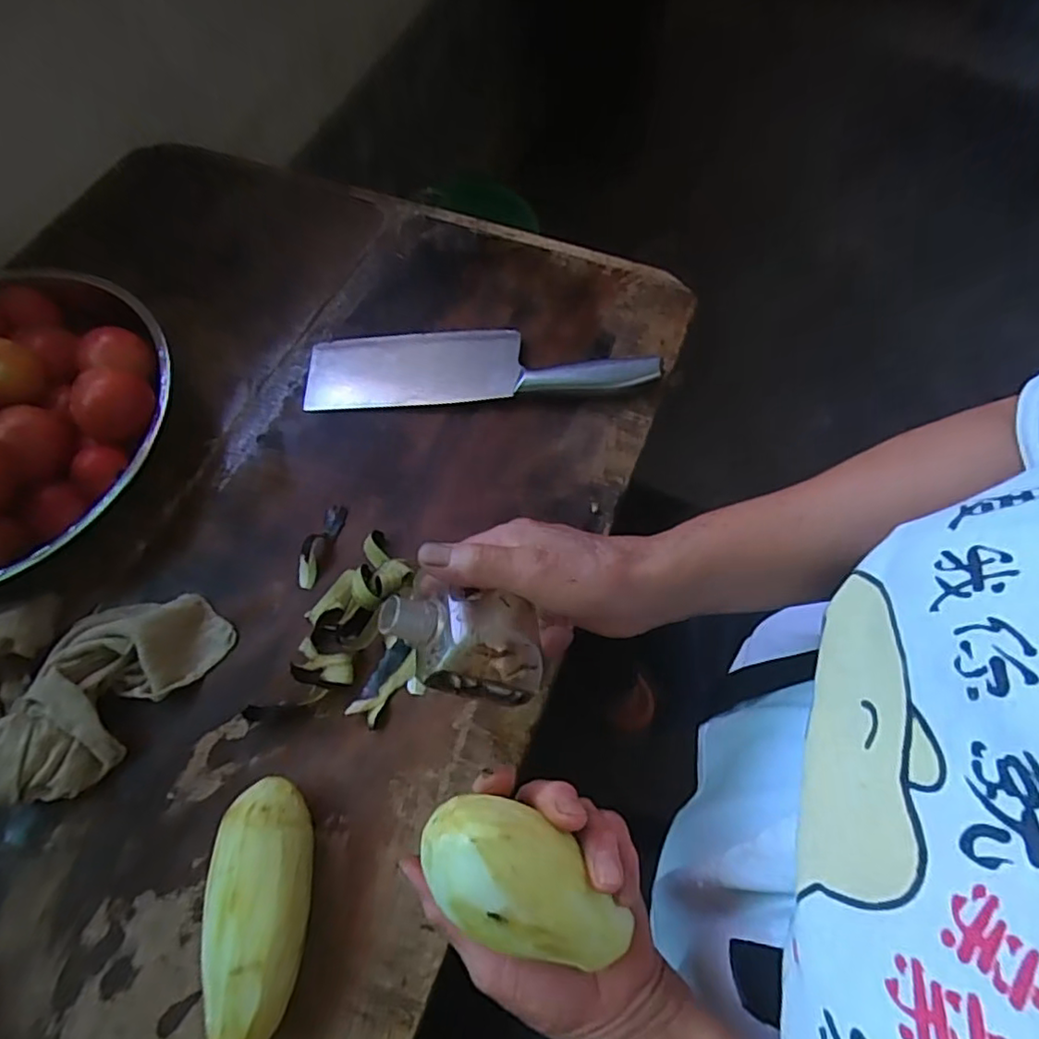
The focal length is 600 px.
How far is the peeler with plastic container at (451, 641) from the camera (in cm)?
29.3
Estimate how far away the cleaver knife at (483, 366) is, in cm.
49.1
